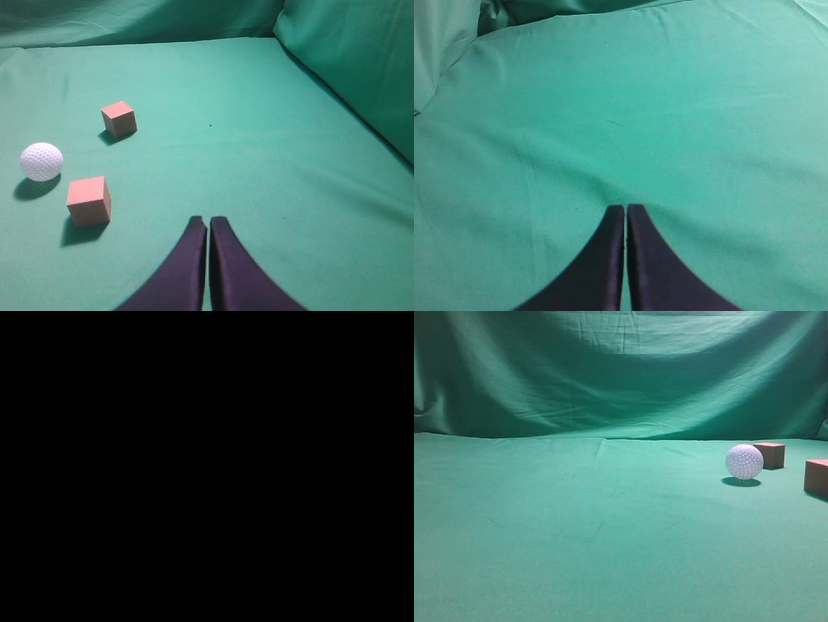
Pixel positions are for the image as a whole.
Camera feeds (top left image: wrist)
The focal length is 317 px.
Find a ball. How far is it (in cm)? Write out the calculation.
Pixel: (41, 161)
Edges: (42, 142), (42, 181)
Size in the image = 181 - 142 = 39 px
Physical size: about 3.9 cm
Depth = focal length * physical size / size in the image = 317 * 3.9 / 39 = 31.7 cm
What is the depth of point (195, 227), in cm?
10.4
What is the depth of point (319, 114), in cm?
42.3
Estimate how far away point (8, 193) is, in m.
0.320
